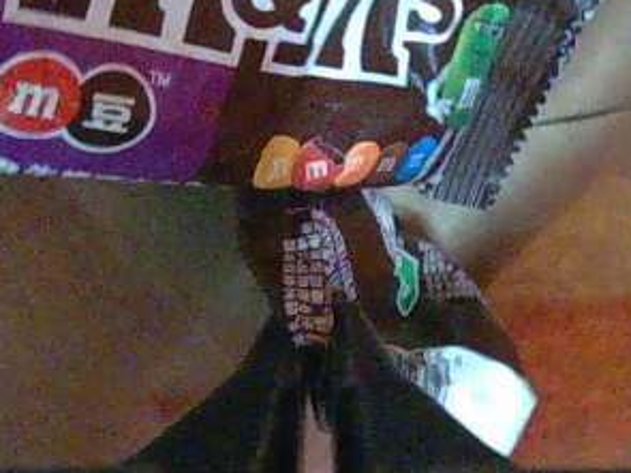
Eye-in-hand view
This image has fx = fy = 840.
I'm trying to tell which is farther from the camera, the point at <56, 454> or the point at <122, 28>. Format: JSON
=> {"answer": "point at <56, 454>"}
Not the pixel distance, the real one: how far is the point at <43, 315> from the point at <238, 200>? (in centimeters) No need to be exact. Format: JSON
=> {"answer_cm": 4}
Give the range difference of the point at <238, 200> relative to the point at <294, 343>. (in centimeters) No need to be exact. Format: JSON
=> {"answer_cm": 3}
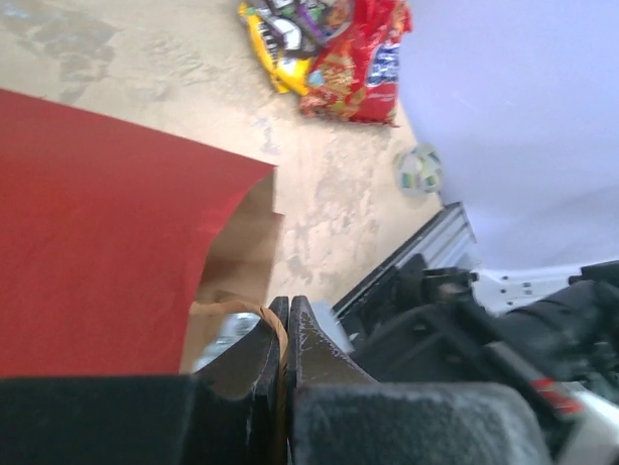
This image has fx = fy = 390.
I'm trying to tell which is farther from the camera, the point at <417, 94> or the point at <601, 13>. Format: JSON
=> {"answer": "point at <417, 94>"}
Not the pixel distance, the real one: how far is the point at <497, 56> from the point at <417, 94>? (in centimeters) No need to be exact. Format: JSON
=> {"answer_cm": 17}
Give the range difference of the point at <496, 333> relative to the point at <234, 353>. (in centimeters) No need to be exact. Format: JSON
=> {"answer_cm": 13}
